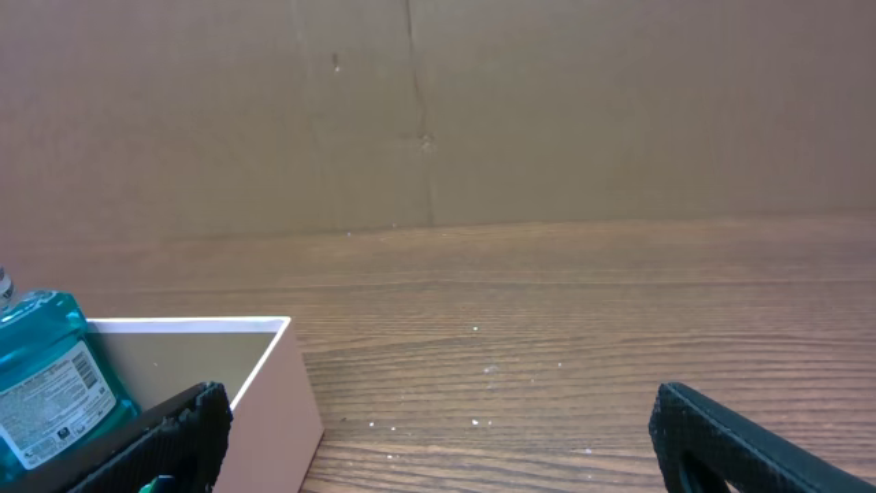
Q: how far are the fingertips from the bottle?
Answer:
0.303 m
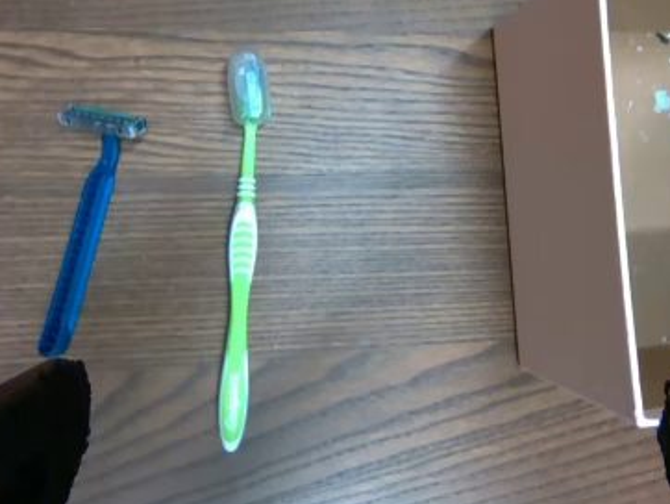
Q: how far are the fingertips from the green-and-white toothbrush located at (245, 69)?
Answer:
0.210 m
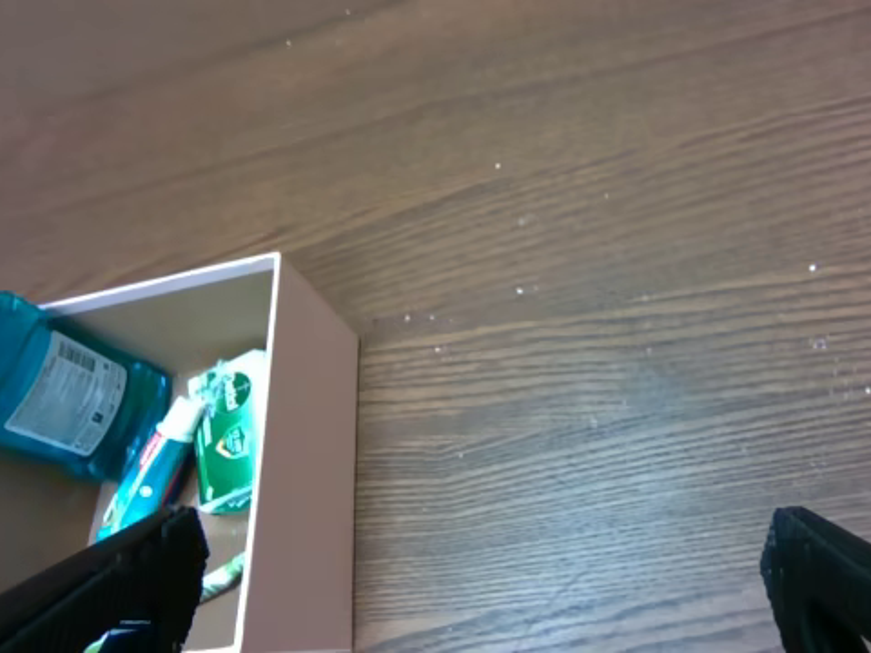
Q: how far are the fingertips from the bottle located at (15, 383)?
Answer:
0.321 m
